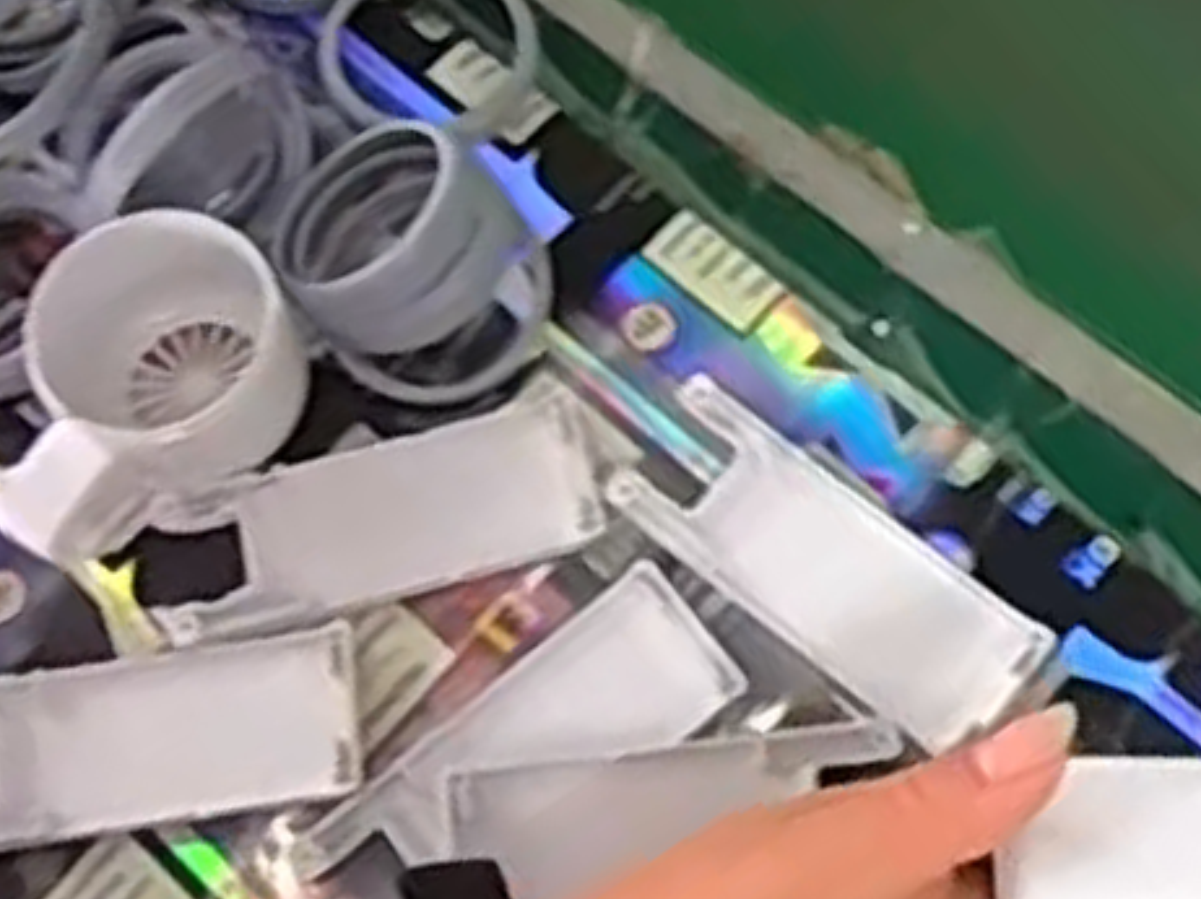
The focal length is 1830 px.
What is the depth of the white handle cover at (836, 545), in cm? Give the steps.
Edge pixels: (687, 404), (1055, 683)
Physical size: about 11.2 cm
Apparent size = sqrt((1055 - 687)^2 + (683 - 404)^2) = 462 px
Distance = focal length * physical size / apparent size = 1830 * 11.2 / 462 = 44.4 cm
